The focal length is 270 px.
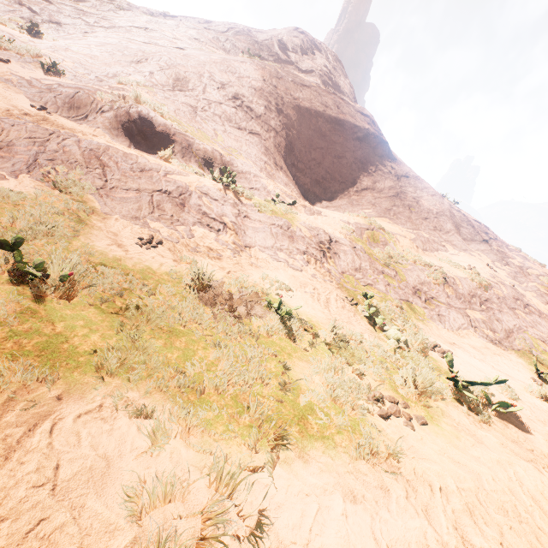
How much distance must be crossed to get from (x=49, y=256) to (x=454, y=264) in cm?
1373

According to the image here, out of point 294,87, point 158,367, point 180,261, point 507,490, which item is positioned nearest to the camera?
point 158,367

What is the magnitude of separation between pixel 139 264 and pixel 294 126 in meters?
13.6

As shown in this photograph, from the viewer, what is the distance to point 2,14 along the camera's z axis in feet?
51.8

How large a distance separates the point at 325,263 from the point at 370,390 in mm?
4558

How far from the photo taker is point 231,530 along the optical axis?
1.49 m

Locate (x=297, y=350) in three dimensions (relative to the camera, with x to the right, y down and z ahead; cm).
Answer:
(34, 112, 400)

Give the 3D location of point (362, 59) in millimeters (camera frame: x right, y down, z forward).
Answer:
(23813, -57635, 73625)

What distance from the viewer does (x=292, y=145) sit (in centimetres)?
1452

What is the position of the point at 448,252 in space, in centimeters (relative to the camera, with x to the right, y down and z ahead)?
(884, -111, 1390)

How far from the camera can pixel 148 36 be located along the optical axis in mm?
18875

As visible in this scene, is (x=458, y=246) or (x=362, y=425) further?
(x=458, y=246)

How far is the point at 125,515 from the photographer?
1.45 metres

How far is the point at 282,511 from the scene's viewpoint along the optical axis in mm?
1782

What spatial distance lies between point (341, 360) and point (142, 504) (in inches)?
117

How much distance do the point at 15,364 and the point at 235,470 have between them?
171cm

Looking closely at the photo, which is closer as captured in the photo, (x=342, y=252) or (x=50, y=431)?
(x=50, y=431)

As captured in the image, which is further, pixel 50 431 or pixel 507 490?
pixel 507 490

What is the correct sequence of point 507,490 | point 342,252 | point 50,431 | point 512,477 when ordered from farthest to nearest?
point 342,252
point 512,477
point 507,490
point 50,431

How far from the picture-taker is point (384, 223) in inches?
542

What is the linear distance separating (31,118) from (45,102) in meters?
2.47

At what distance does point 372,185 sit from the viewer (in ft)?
53.7

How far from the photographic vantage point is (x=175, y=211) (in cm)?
622
